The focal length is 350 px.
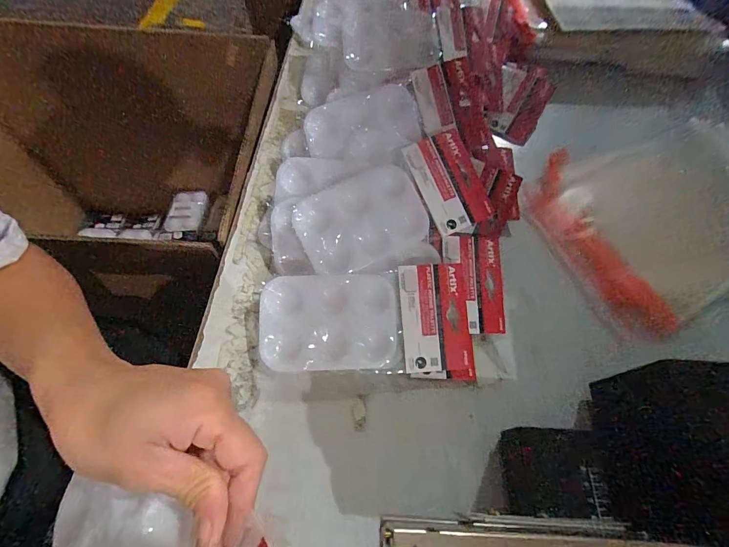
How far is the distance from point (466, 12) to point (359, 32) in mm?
145

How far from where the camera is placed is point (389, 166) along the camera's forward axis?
36.3cm

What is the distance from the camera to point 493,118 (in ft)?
1.53

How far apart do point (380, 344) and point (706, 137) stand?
0.55 meters

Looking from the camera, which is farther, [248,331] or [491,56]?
[491,56]

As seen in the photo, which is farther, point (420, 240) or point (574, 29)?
point (574, 29)

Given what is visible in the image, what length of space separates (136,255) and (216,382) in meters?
0.29

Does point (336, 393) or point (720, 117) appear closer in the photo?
point (336, 393)

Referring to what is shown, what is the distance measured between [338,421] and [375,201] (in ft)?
0.69

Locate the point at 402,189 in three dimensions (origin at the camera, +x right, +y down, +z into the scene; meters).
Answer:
(0.038, -0.085, 0.355)

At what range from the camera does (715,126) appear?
0.49 m

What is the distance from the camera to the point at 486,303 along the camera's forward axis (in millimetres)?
354

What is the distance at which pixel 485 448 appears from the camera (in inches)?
12.06

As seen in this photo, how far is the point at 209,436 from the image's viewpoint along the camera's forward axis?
0.17 m

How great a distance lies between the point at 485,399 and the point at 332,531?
0.554ft

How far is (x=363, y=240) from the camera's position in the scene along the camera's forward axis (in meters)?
0.34

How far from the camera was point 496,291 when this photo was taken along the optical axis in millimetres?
357

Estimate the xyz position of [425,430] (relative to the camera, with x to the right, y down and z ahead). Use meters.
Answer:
(0.054, 0.140, 0.312)

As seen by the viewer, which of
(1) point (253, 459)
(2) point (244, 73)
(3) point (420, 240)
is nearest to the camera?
(1) point (253, 459)

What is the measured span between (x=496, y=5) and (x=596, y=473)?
62.1 centimetres

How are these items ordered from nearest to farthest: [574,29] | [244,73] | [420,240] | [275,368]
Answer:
[275,368]
[420,240]
[574,29]
[244,73]

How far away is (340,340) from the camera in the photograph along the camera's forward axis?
1.061 feet

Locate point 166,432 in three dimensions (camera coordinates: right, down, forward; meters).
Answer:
(-0.092, 0.075, 0.164)
